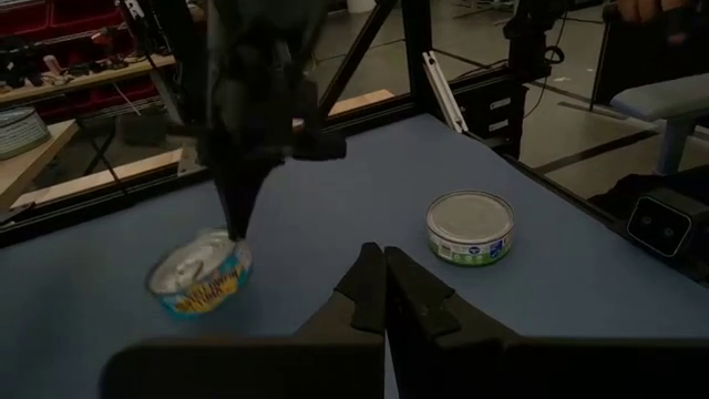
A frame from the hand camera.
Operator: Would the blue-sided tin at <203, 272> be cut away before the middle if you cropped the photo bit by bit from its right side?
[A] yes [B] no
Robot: [B] no
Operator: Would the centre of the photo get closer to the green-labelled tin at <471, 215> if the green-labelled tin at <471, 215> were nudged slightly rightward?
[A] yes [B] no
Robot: [B] no
